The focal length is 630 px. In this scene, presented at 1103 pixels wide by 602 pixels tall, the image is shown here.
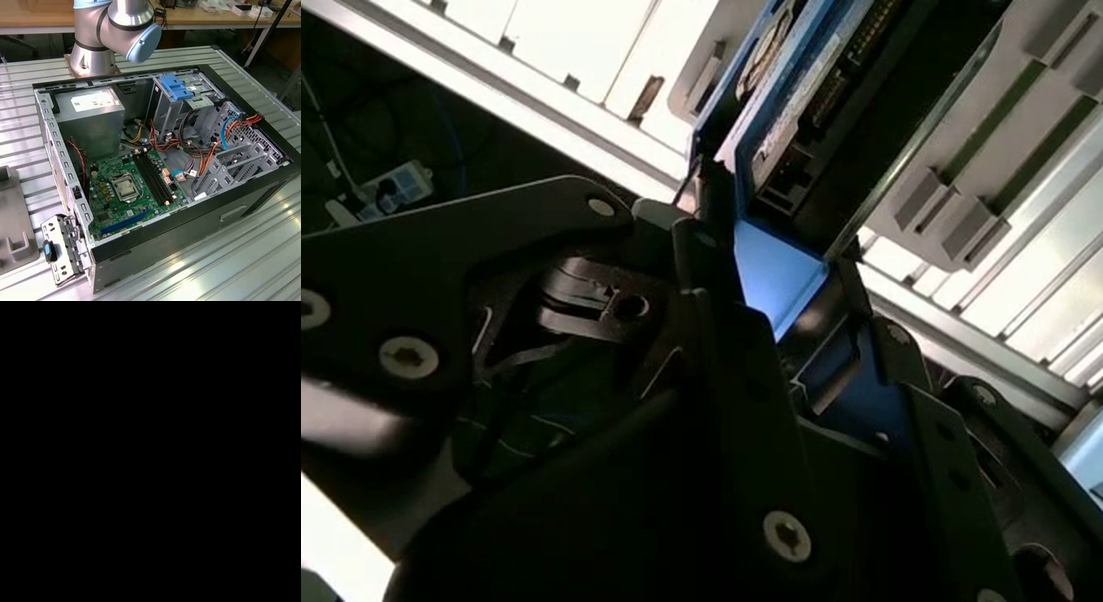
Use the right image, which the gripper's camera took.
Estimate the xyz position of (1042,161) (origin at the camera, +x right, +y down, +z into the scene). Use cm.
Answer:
(18.7, -7.7, 33.8)

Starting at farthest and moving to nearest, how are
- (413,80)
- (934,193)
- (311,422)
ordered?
1. (413,80)
2. (934,193)
3. (311,422)

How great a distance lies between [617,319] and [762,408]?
37mm

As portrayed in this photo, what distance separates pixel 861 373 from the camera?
0.379ft

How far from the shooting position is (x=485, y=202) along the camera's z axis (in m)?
0.096

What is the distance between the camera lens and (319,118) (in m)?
1.220

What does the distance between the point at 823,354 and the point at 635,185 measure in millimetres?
269

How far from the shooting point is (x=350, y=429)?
2.52 inches

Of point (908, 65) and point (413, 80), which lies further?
point (413, 80)

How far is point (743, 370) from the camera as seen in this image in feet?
0.279

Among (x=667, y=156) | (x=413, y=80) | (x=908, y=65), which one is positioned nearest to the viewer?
(x=908, y=65)

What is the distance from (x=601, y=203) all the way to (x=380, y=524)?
0.208 ft

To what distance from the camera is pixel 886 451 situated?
9.6 cm

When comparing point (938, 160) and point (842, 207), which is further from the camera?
point (938, 160)

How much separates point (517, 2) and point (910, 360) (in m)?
0.304

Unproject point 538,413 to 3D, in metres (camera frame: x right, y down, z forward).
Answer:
(-0.399, 0.276, 1.571)

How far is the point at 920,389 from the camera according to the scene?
0.103 metres

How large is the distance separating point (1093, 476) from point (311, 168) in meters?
1.407

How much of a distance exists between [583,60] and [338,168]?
1.154 meters

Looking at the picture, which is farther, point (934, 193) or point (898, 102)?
point (934, 193)

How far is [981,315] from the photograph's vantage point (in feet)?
1.342

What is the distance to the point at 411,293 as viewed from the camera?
7.5 cm

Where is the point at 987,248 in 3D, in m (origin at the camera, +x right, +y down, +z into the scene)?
(0.162, -0.030, 0.352)
